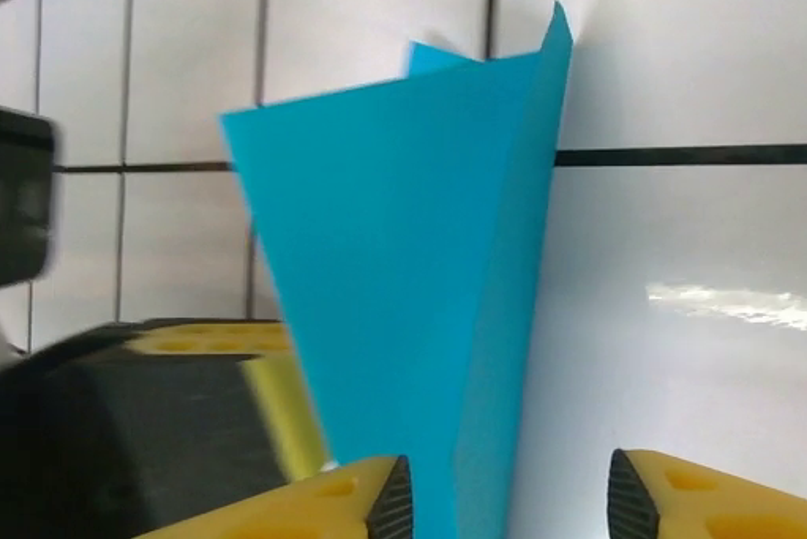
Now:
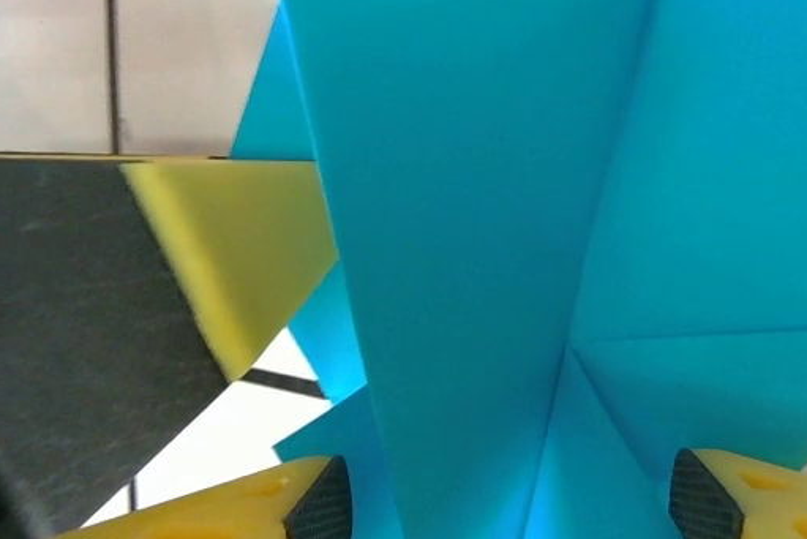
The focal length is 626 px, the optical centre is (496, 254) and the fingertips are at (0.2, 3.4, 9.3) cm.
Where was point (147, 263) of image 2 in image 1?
[252, 420]
